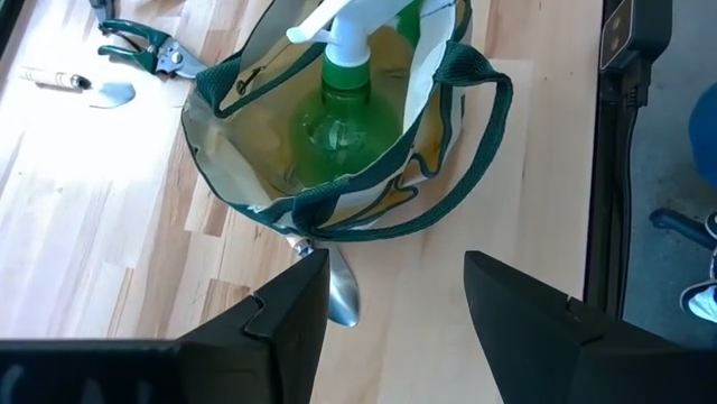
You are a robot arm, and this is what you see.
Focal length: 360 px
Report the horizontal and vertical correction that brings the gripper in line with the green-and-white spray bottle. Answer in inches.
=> left by 0.9 in, up by 0.7 in
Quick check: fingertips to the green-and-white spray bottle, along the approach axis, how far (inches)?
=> 6.3 in
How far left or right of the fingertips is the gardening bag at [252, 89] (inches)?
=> left by 3.1 in
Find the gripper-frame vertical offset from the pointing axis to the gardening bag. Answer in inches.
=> up by 1.8 in
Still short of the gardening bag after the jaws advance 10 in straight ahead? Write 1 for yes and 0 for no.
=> 0
